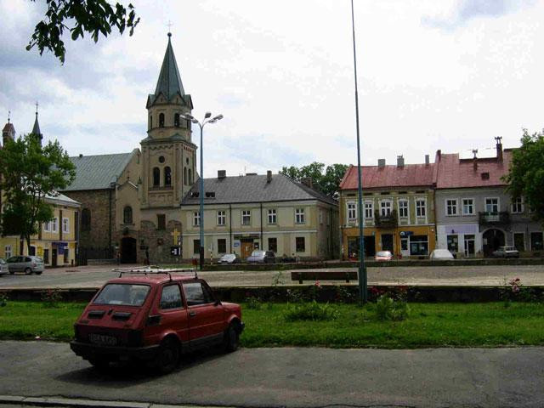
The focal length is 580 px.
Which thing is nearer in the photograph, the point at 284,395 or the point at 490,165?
the point at 284,395

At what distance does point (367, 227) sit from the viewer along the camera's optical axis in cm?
6150

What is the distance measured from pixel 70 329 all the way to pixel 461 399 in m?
8.65

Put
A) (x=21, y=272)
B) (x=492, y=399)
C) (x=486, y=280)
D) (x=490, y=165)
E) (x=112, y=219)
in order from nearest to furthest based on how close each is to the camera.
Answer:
(x=492, y=399), (x=486, y=280), (x=21, y=272), (x=490, y=165), (x=112, y=219)

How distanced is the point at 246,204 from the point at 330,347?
2153 inches

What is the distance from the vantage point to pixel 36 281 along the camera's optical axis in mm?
32062

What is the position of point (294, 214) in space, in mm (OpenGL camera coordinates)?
(2444, -1153, -63219)

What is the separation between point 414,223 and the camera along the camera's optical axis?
198 ft

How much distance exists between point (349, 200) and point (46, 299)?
47277mm

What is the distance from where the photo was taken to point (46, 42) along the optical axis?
7434 millimetres

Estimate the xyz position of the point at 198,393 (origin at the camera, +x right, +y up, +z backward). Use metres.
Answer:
(-1.00, -2.59, -7.95)

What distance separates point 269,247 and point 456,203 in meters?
20.1

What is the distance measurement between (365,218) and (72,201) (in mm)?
33376

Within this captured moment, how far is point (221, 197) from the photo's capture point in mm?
67125

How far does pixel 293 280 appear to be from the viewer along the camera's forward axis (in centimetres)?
2305

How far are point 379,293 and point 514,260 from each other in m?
20.2

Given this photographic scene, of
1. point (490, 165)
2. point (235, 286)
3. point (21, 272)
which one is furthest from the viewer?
point (490, 165)

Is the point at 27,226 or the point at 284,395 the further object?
the point at 27,226

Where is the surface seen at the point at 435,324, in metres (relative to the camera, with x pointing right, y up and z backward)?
(3.36, -2.47, -11.95)

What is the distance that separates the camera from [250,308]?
15758 millimetres

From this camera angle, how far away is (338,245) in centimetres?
7144

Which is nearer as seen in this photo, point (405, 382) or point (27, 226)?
point (405, 382)

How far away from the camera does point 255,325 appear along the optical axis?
12578 millimetres
